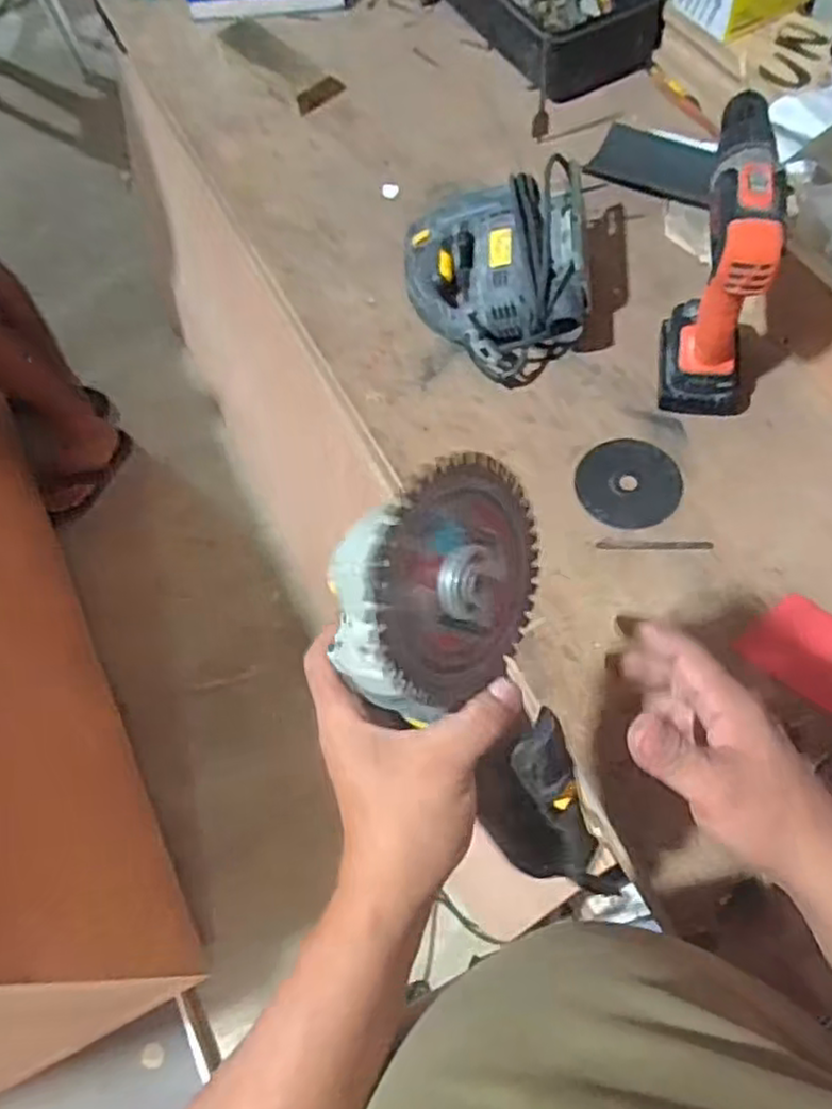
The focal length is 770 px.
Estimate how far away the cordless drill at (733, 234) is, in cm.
68.9
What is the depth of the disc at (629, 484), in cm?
73.3
